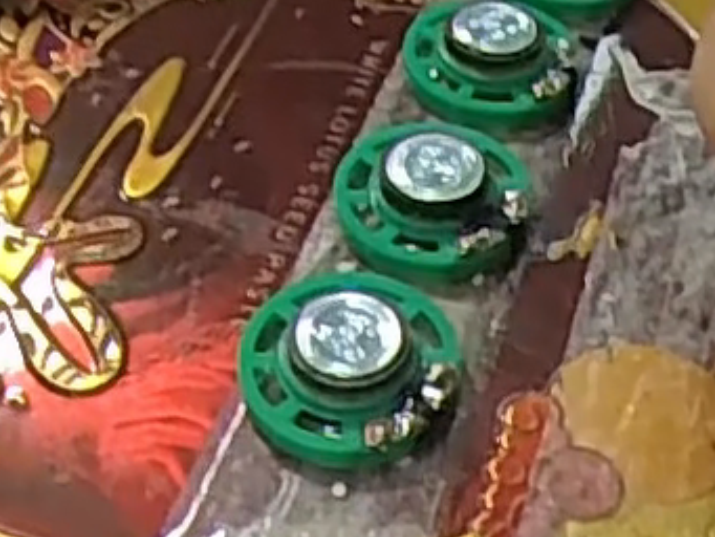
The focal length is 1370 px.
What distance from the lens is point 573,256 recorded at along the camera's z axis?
0.193m

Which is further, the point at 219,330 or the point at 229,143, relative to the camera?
the point at 229,143

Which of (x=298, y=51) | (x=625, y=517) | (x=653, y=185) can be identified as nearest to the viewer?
(x=625, y=517)

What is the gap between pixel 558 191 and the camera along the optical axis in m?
0.201

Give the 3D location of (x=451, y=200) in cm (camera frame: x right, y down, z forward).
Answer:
(1.3, -0.9, 18.9)

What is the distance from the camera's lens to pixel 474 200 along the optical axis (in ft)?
0.622

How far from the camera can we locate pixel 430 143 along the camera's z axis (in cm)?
19.5

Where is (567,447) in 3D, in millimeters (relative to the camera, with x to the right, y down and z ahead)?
(26, 22, 170)

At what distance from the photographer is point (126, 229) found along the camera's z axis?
0.195m

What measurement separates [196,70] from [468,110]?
0.044 meters

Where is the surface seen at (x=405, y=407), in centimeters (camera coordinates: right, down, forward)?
(0.6, 1.7, 16.9)

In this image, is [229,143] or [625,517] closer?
[625,517]

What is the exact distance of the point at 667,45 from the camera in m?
0.226

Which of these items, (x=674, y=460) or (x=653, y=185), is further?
(x=653, y=185)

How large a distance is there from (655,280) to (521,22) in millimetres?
50

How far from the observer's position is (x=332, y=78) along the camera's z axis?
21.7cm

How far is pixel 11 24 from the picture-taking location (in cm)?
22.8

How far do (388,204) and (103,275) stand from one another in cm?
4.0

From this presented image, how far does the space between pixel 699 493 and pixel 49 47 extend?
0.412ft

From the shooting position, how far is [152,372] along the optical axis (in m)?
0.180

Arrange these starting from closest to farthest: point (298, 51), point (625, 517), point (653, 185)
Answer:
point (625, 517), point (653, 185), point (298, 51)
